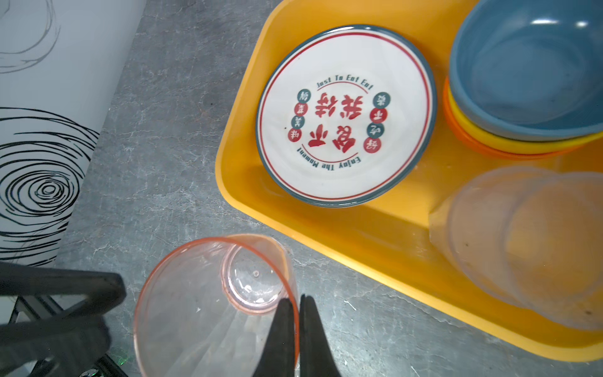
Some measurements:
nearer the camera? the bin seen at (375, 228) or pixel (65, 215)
The bin seen at (375, 228).
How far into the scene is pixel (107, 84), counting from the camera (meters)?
0.492m.
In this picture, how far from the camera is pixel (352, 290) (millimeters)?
248mm.
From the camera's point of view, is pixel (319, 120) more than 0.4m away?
No.
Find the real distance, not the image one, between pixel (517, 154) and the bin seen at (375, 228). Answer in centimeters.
13.4cm.
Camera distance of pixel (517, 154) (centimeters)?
16.8cm.
